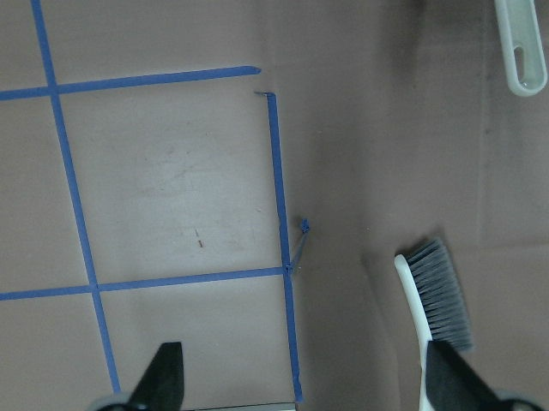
sideways move to the handle seen at (517, 20):
Right: 8.5 inches.
fingers to the handle seen at (517, 20) forward along the tool axis:
9.7 inches.
gripper-frame vertical shift to the handle seen at (517, 20):
Up: 8.3 inches.
